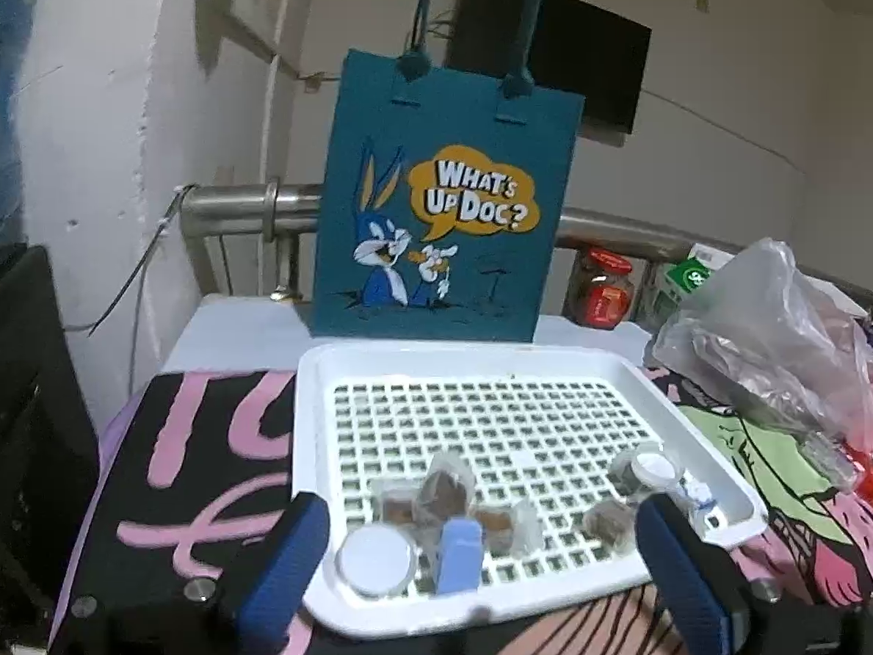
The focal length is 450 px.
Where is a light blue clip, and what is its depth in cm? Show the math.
Location: (459, 554)
Endpoints: (437, 555), (483, 559)
Span in the image = √((483 − 437)² + (559 − 555)²) = 46 px
Real span ≈ 2.2 cm
Depth = focal length × real span / span in the image = 450 × 2.2 / 46 = 21.5 cm
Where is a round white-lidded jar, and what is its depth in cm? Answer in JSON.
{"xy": [375, 559], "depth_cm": 20.5}
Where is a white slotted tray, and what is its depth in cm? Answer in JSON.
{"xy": [371, 378], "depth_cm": 37.7}
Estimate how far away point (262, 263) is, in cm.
91.9
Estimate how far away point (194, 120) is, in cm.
38.9
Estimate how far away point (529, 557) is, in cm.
24.7
